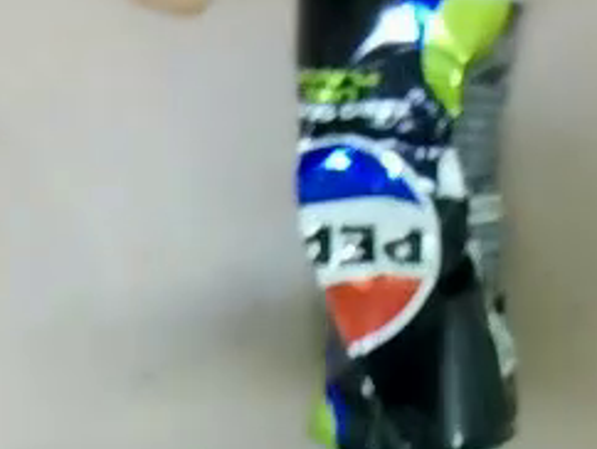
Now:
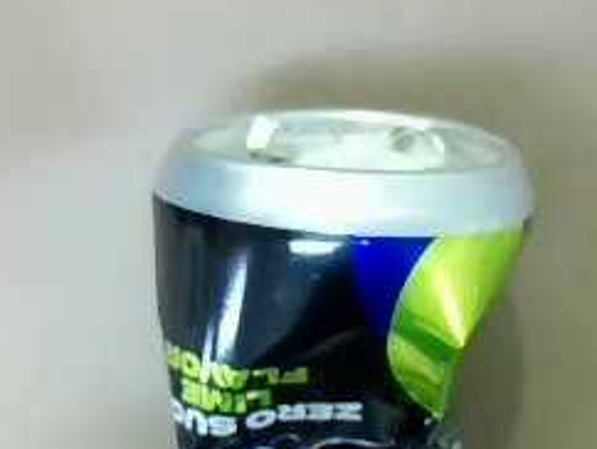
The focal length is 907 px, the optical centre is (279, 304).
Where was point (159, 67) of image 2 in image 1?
out of view
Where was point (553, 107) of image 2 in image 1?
out of view
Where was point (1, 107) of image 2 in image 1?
out of view
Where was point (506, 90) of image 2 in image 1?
out of view
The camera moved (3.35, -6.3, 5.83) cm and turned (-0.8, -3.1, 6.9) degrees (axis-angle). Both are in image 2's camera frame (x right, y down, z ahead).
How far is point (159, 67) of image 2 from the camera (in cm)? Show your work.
Same point in image 1: out of view, so can't triangulate
Estimated depth ≈ 15.2 cm
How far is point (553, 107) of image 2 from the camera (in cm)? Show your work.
Same point in image 1: out of view, so can't triangulate
Estimated depth ≈ 14.5 cm
